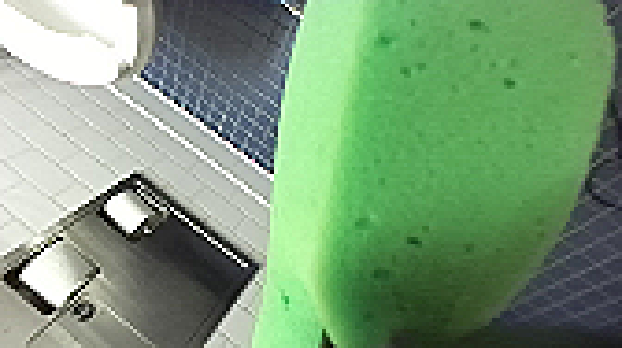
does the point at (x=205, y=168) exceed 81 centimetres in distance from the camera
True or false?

True

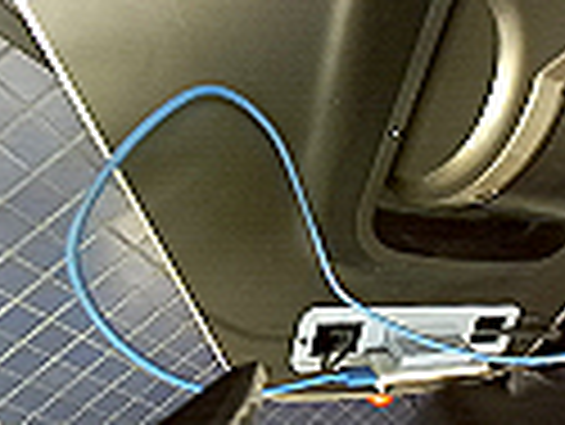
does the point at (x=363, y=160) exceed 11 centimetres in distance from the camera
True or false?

True

